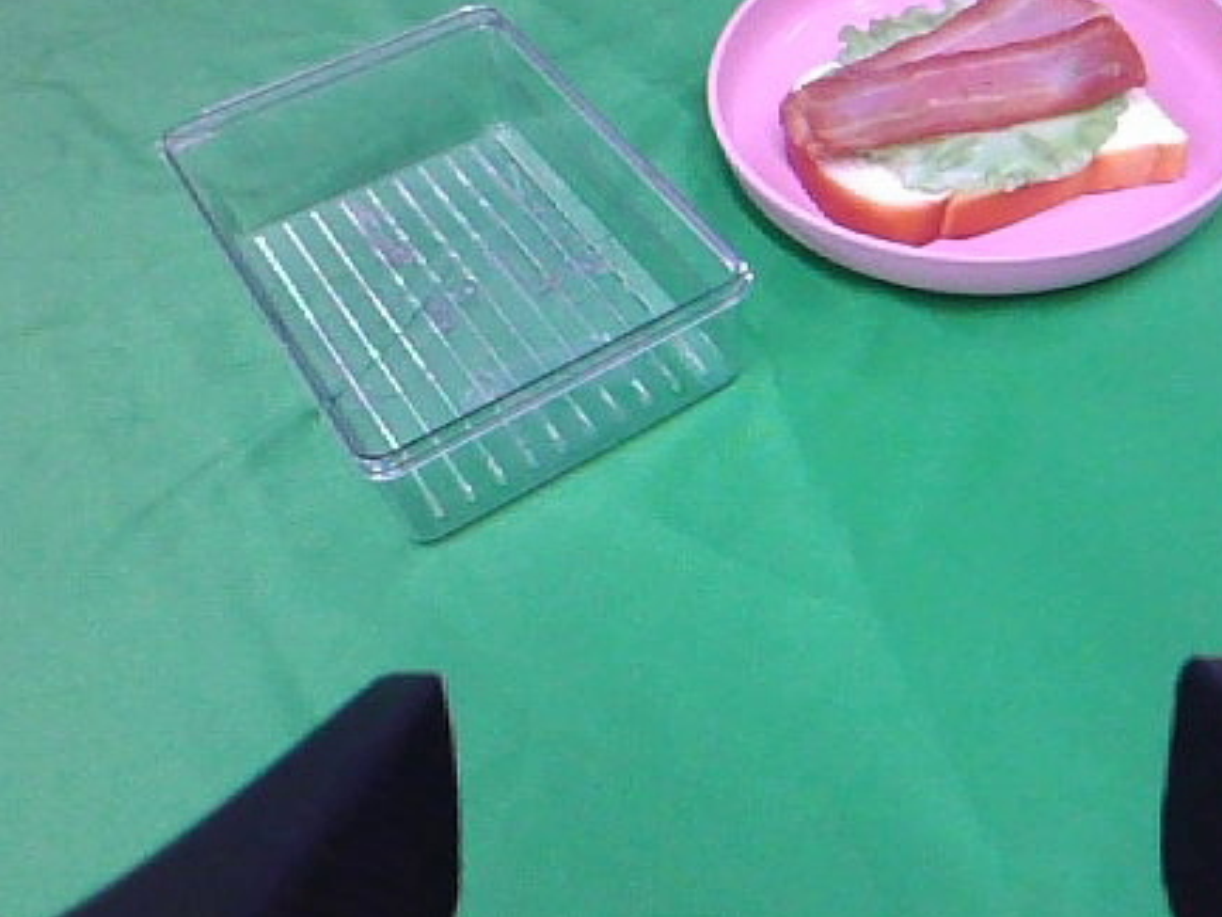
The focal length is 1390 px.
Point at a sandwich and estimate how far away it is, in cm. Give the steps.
Position in the image: (958, 119)
Endpoints: (790, 163), (1143, 63)
Apparent span = sqrt((1143 - 790)^2 + (163 - 63)^2) = 367 px
Actual span ≈ 13.8 cm
Depth = focal length * actual span / apparent span = 1390 * 13.8 / 367 = 52.3 cm
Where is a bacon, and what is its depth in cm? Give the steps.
Position in the image: (856, 108)
Endpoints: (786, 125), (1137, 52)
Apparent span = sqrt((1137 - 786)^2 + (125 - 52)^2) = 359 px
Actual span ≈ 13.5 cm
Depth = focal length * actual span / apparent span = 1390 * 13.5 / 359 = 52.3 cm
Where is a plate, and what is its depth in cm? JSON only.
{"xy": [1209, 66], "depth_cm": 54.6}
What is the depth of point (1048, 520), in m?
0.431
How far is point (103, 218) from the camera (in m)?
0.539
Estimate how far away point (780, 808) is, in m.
0.374
